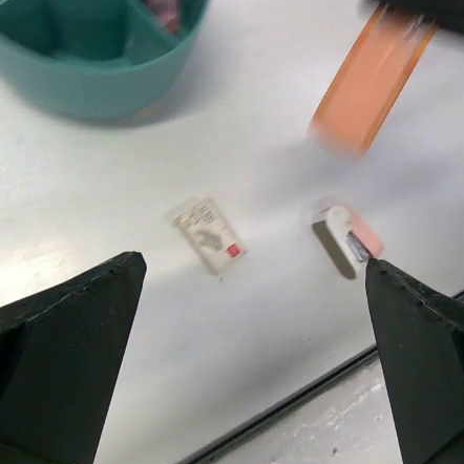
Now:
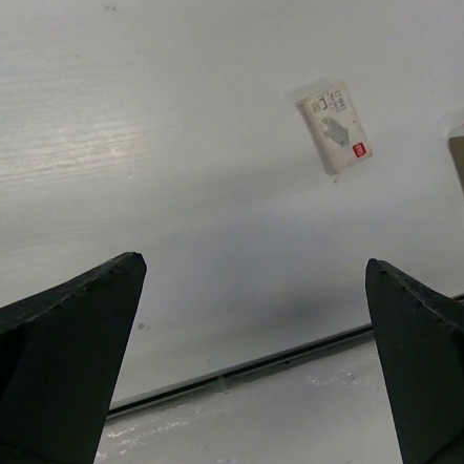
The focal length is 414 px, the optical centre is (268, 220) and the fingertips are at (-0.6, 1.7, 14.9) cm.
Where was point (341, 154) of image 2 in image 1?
[218, 257]
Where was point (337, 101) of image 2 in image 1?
[206, 214]
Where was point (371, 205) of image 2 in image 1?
[256, 293]
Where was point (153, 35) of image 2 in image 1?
[38, 188]
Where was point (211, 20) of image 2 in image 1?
[86, 167]
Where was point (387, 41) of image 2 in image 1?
[241, 158]
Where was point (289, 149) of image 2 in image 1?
[174, 260]
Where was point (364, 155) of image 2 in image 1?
[239, 254]
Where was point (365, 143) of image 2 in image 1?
[238, 243]
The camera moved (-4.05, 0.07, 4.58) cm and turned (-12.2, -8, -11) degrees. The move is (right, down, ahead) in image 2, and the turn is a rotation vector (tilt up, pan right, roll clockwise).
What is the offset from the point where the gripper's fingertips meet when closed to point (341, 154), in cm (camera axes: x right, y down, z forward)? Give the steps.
In image 1: (218, 257)
Lens distortion: small
Without the rotation = (218, 257) rotated by (12.2, 8, 11) degrees = (278, 164)
Parallax in x = 278 - 341 = -63 px
Pixels from centre = 278 - 268 = 10 px
Depth = (focal length × move right - pixels from centre × move ahead) / parallax = (414 × (-4.05) - 10 × 4.58) / (-63) = (-1676.7 - 45.8) / (-63) = -1722.5 / (-63) = 27.3 cm
Right of the camera = (x - centre x) × depth / focal length = (341 - 268) × 27.3 / 414 = 4.8 cm
Down from the camera = (y - centre y) × depth / focal length = (154 - 220) × 27.3 / 414 = -4.4 cm
Offset = (right, down, depth) - fingertips = (4.8, -4.4, 27.3) - (-0.6, 1.7, 14.9) = (5.4, -6.1, 12.4) cm
Is that point where the fingertips would close? no
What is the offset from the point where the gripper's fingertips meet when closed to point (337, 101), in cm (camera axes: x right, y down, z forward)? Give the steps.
In image 1: (206, 214)
Lens distortion: small
Without the rotation = (206, 214) rotated by (12.2, 8, 11) degrees = (274, 119)
Parallax in x = 274 - 337 = -63 px
Pixels from centre = 274 - 268 = 6 px
Depth = (focal length × move right - pixels from centre × move ahead) / parallax = (414 × (-4.05) - 6 × 4.58) / (-63) = (-1676.7 - 27.48) / (-63) = -1704.18 / (-63) = 27.1 cm
Right of the camera = (x - centre x) × depth / focal length = (337 - 268) × 27.1 / 414 = 4.5 cm
Down from the camera = (y - centre y) × depth / focal length = (101 - 220) × 27.1 / 414 = -7.8 cm
Offset = (right, down, depth) - fingertips = (4.5, -7.8, 27.1) - (-0.6, 1.7, 14.9) = (5.1, -9.5, 12.2) cm
Is that point where the fingertips would close? no
